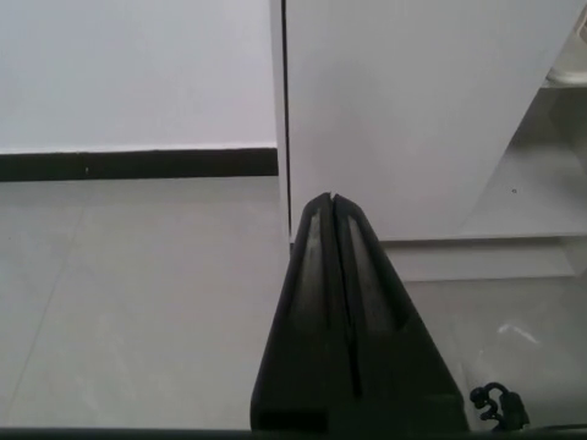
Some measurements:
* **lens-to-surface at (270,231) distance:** 816 mm
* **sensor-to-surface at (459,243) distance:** 778 mm
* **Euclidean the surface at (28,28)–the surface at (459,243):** 837 mm
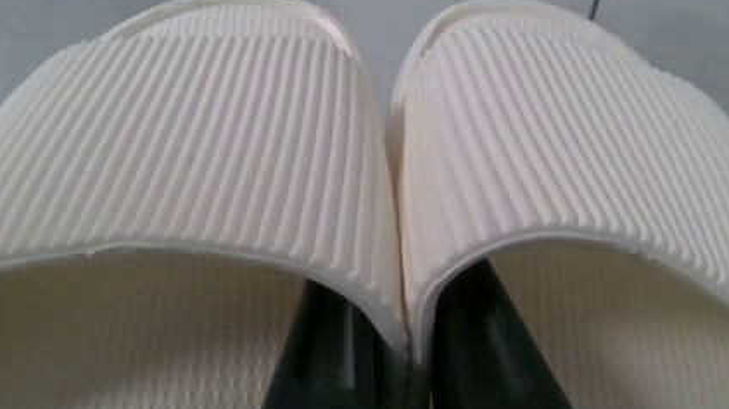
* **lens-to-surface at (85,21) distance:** 1446 mm
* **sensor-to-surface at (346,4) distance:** 483 mm
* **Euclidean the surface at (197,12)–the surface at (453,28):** 82 mm
